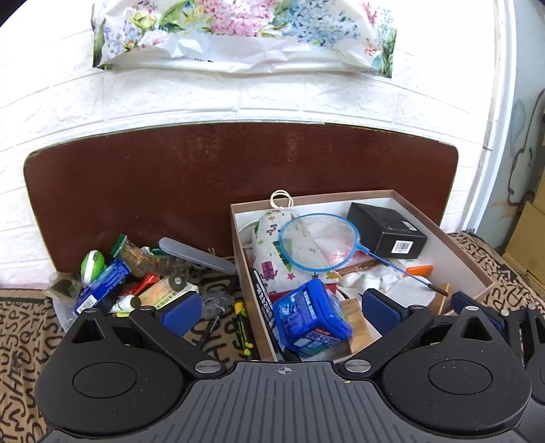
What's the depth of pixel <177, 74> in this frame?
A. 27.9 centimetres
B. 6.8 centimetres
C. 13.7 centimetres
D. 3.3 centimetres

A.

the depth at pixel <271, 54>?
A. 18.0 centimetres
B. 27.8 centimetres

B.

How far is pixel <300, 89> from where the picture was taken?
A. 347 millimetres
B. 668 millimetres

A.

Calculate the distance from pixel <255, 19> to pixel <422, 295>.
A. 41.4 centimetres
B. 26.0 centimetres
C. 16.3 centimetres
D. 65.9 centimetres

A.

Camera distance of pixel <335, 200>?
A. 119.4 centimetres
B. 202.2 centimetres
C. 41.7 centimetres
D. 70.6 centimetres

C.

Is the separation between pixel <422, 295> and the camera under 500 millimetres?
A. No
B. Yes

B.

